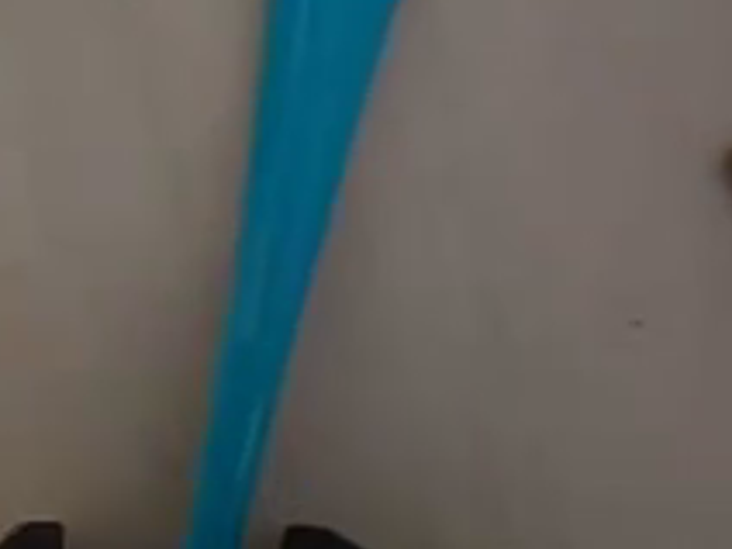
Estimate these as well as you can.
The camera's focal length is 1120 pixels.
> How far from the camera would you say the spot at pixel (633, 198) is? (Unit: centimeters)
11.4
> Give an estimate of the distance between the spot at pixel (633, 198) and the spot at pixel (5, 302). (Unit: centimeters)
5.9
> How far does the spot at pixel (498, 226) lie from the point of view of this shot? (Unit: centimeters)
11.1
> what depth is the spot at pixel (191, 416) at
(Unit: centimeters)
10.5
